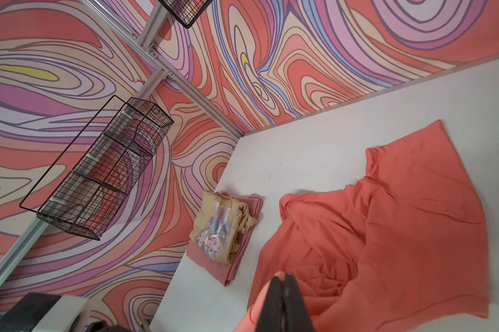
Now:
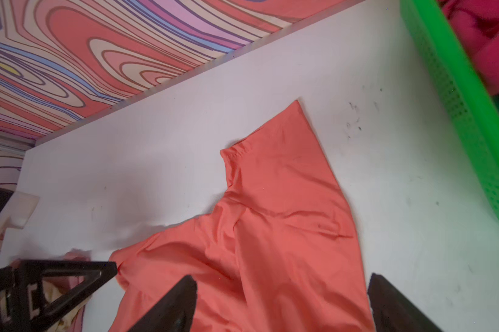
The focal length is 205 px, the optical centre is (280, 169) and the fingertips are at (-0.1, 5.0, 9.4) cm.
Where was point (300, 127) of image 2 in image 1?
[440, 140]
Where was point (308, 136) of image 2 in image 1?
[447, 146]
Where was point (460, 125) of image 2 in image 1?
out of view
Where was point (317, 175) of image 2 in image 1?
[450, 175]
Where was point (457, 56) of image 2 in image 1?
out of view
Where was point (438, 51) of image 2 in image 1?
out of view
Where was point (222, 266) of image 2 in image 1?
[353, 224]
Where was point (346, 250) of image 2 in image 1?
[471, 232]
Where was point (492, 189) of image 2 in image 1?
out of view
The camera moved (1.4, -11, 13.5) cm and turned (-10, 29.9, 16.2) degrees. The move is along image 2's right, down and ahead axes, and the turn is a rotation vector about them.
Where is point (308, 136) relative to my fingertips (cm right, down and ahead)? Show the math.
Same point in image 1: (447, 146)
Lens distortion: small
With the camera's turn undone = (447, 146) rotated by (10, -29.9, -16.2) degrees = (303, 92)
Disparity in y = 92 - 136 = -44 px
Pixels from centre = 92 - 169 = -77 px
Depth = (focal length · move down - pixels from centre · move ahead) / disparity = (205 · (-11) - (-77) · 13.5) / (-44) = (-2255 - (-1039.5)) / (-44) = -1215.5 / (-44) = 27.6 cm
Right of the camera ≈ 3.8 cm
Down from the camera ≈ -4.3 cm
From the fingertips = (right, down, depth) - fingertips = (3.8, -4.3, 27.6) - (-0.1, 5.0, 9.4) = (3.9, -9.3, 18.2) cm
Between the fingers? no
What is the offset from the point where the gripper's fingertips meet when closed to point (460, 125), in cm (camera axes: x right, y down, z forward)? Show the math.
Same point in image 1: out of view, so can't triangulate
Depth ≈ 19.7 cm
Right of the camera = (x - centre x) · depth / focal length = (460 - 280) · 19.7 / 205 = 17.3 cm
Down from the camera = (y - centre y) · depth / focal length = (125 - 169) · 19.7 / 205 = -4.2 cm
From the fingertips = (right, down, depth) - fingertips = (17.3, -4.2, 19.7) - (-0.1, 5.0, 9.4) = (17.4, -9.2, 10.3) cm
Between the fingers? no
